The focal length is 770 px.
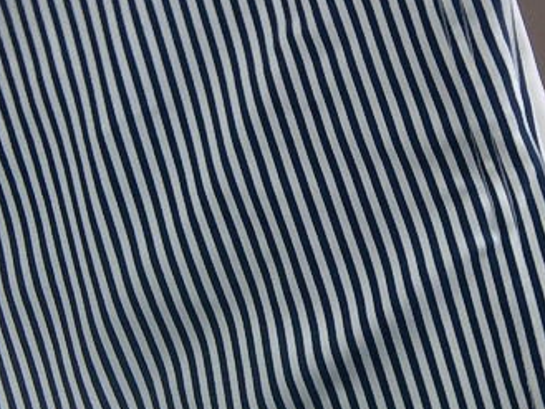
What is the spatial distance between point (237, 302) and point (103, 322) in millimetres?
51

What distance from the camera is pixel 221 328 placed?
0.288 metres

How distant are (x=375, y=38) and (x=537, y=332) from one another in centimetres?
12.0

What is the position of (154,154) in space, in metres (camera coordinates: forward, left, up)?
(0.295, 0.044, 0.018)

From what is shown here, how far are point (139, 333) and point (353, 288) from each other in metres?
0.082

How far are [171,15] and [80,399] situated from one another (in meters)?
0.149

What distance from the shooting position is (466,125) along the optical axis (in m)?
0.271

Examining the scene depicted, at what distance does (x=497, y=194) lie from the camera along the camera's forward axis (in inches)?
10.53

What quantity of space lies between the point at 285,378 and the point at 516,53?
0.143 metres

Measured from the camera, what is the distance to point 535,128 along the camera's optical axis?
266mm

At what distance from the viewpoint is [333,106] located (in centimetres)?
28.2

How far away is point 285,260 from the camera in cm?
28.4

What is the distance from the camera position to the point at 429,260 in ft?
0.890

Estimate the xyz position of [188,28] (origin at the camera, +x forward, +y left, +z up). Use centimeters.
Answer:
(29.5, 3.1, 6.5)

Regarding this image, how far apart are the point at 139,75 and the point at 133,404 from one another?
12.4 centimetres

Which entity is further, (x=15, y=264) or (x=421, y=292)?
(x=15, y=264)

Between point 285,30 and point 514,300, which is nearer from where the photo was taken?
point 514,300

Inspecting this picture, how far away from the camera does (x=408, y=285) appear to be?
0.272 meters

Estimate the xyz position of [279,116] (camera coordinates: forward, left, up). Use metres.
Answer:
(0.286, -0.003, 0.032)

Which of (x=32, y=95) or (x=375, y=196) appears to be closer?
(x=375, y=196)

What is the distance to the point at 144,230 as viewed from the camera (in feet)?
0.964
